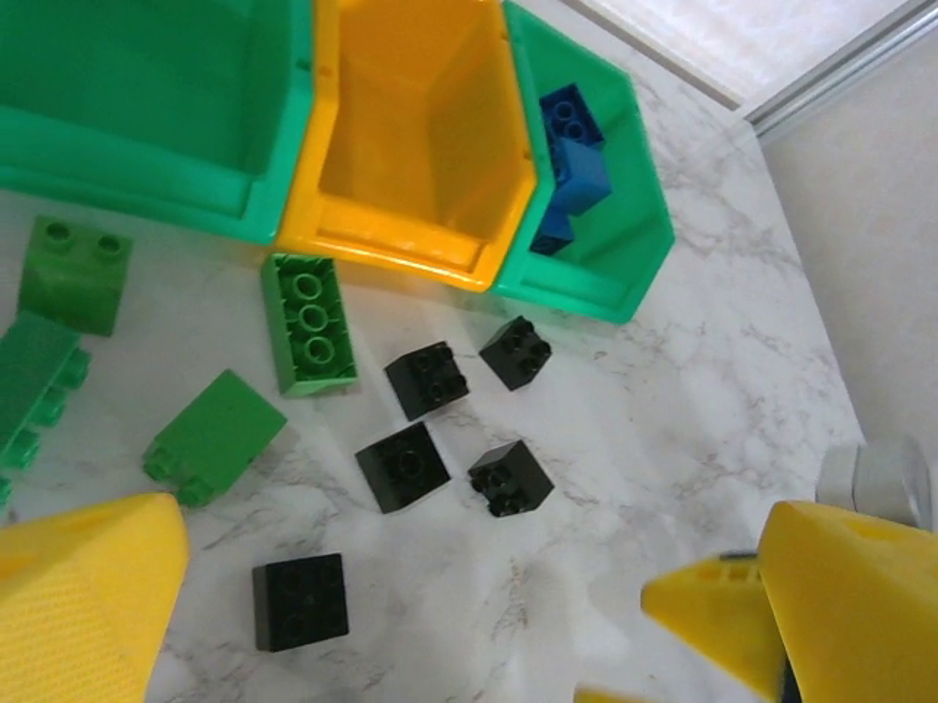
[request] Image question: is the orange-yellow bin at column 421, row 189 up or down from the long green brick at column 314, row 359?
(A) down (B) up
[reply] (B)
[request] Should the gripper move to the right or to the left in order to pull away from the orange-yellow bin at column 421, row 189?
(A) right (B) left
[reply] (A)
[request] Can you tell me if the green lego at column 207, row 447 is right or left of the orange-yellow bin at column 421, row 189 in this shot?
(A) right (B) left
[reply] (B)
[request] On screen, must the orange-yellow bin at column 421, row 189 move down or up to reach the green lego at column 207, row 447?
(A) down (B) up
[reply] (A)
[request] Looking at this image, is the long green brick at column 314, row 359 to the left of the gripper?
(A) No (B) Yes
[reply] (B)
